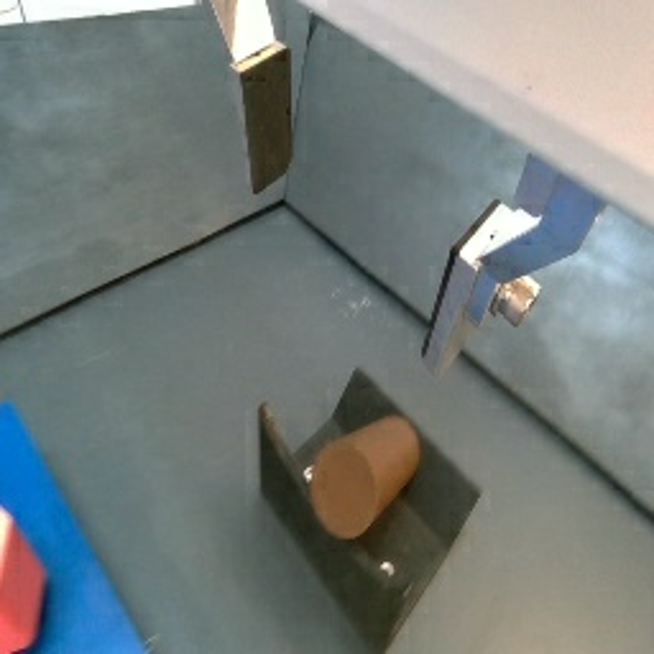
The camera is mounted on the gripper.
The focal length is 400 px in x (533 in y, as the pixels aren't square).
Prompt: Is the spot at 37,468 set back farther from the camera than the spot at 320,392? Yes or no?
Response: no

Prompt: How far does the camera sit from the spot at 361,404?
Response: 33 cm

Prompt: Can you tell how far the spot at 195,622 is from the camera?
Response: 25 cm

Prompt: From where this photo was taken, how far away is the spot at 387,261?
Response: 46 cm

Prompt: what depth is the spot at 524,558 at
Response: 29 cm

